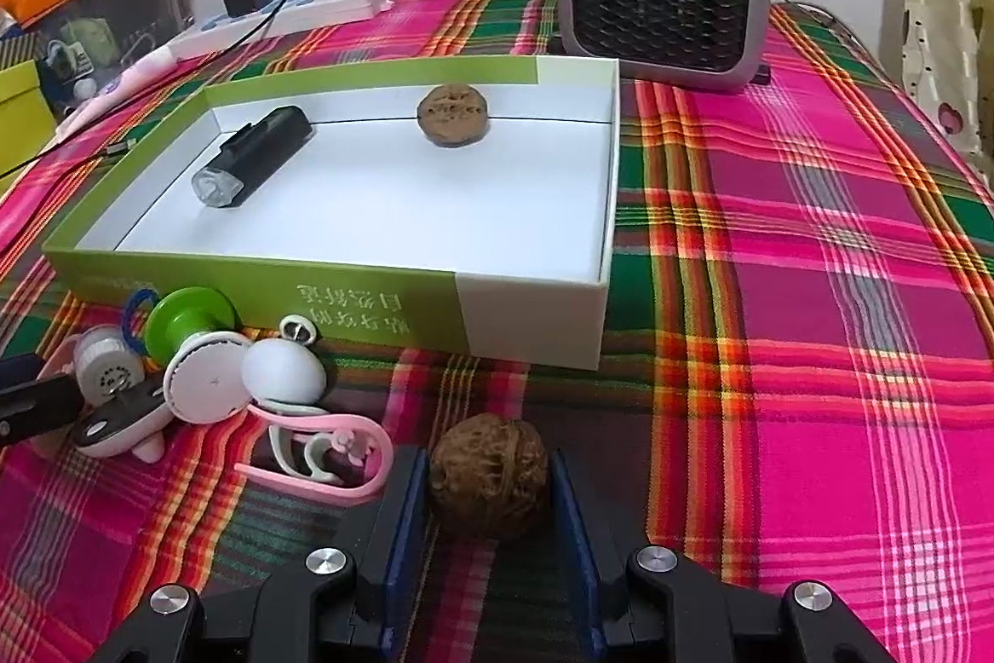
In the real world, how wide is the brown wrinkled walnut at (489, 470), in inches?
1.0 inches
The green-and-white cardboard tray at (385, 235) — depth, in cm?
19.6 centimetres
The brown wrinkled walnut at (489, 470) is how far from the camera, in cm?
10.7 centimetres
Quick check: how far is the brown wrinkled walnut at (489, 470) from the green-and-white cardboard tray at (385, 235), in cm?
11.7 centimetres
